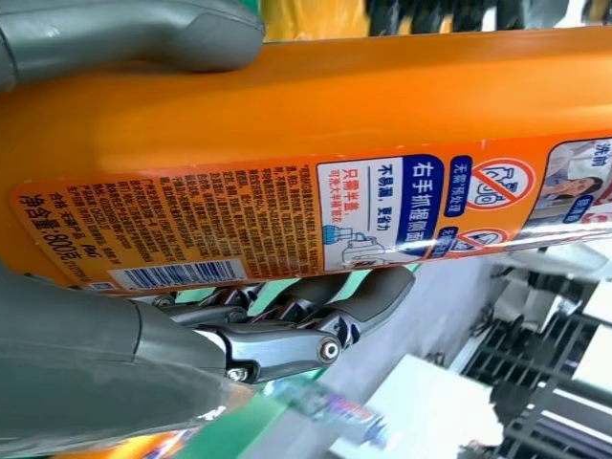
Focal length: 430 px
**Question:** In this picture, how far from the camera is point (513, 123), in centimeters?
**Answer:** 10.4 centimeters

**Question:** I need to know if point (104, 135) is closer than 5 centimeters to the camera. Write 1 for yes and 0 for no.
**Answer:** 0

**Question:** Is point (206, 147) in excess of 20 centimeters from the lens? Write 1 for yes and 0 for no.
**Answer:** 0

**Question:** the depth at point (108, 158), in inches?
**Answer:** 3.9 inches

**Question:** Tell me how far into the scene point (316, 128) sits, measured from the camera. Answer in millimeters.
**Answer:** 101 millimeters

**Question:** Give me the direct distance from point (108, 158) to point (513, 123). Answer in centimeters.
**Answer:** 9.7 centimeters

